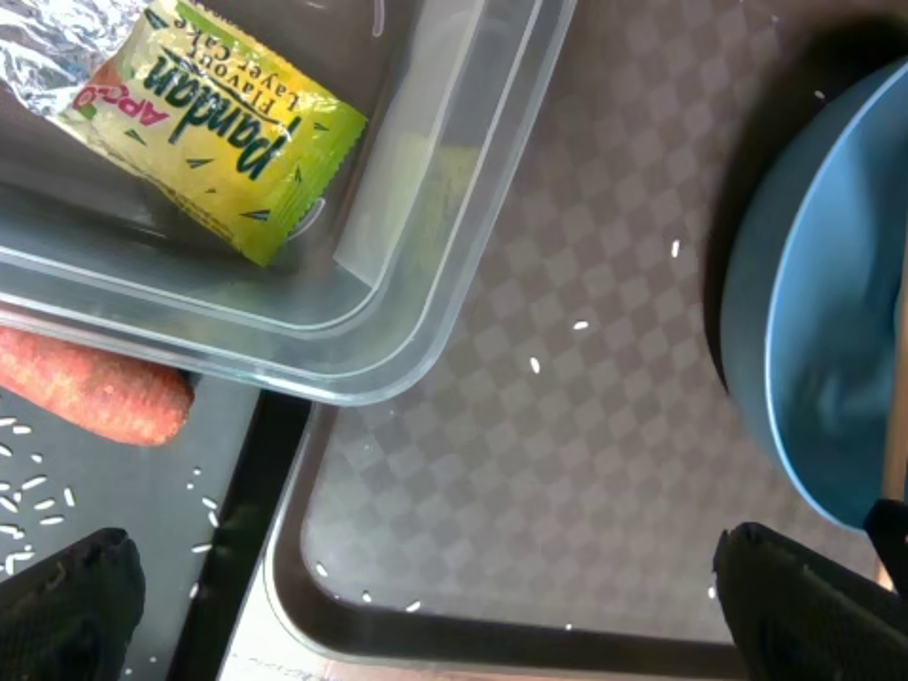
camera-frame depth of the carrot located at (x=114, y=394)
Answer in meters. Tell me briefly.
Approximately 0.173 m.
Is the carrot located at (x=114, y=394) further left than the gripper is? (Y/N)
Y
